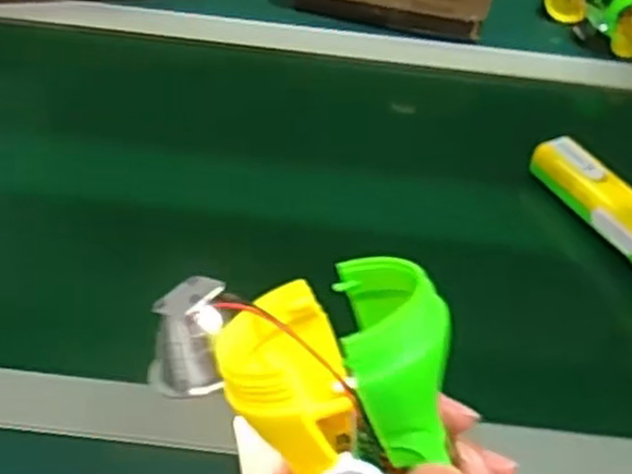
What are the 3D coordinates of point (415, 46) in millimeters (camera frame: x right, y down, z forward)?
(105, -201, 849)

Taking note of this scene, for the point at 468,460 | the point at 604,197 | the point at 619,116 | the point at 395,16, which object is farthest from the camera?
the point at 619,116

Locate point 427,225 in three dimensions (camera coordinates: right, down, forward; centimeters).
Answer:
(15.5, -1.7, 113.1)

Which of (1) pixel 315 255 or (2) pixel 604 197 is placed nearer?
(2) pixel 604 197

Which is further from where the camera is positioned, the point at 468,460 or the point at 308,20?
the point at 308,20

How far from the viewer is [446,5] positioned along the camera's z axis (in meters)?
0.817

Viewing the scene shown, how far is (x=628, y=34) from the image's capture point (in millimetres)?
855

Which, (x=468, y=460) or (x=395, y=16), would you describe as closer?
(x=468, y=460)

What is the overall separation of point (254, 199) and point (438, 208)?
0.290m

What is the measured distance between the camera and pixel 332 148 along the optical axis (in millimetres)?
1113

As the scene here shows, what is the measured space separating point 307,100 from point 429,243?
0.868 feet

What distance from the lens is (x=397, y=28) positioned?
2.787 feet

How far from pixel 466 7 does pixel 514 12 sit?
0.405 ft

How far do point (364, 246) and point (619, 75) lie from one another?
46.2cm

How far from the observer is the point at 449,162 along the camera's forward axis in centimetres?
106.2

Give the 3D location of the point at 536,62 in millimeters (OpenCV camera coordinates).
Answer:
(221, -175, 814)

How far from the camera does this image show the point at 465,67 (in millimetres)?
834

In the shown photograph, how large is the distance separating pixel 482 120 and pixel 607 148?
0.151 metres

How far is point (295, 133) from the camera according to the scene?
113.1cm

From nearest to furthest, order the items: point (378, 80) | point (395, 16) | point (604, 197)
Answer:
point (604, 197), point (395, 16), point (378, 80)

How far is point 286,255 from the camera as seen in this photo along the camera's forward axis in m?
1.275

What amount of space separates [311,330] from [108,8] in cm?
70.3

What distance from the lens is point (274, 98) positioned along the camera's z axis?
3.653ft
